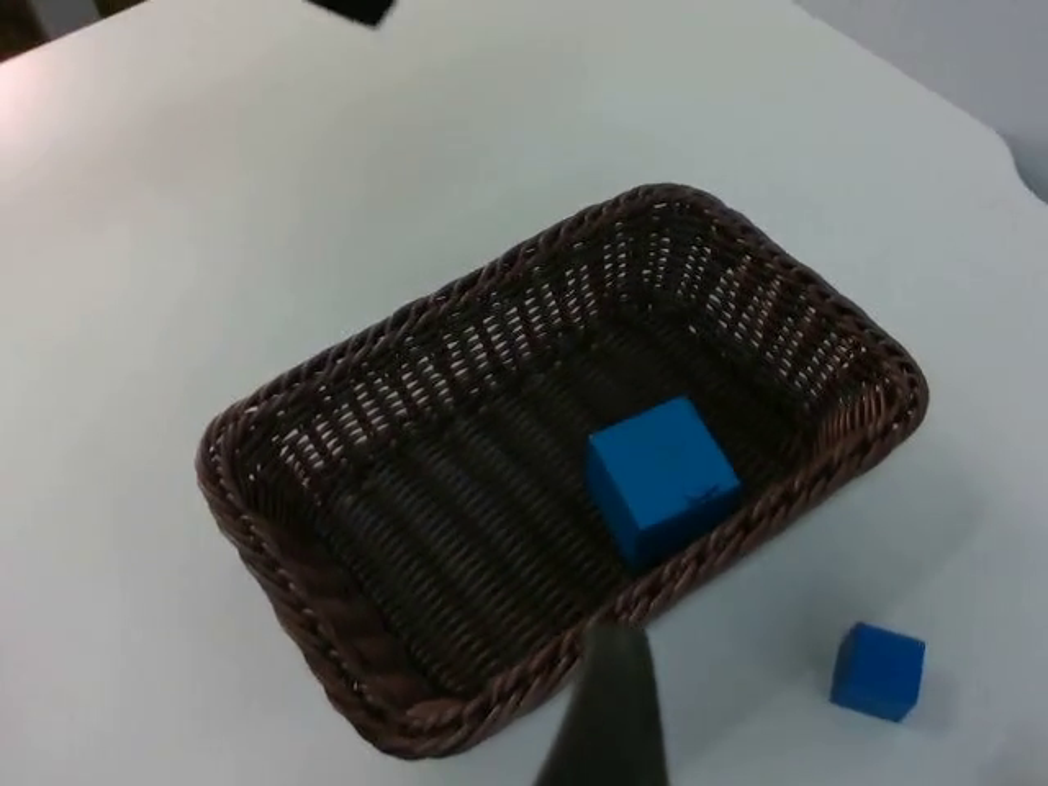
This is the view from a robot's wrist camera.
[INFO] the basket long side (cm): 29.4
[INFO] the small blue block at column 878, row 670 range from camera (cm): 41.8
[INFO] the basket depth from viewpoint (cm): 49.1
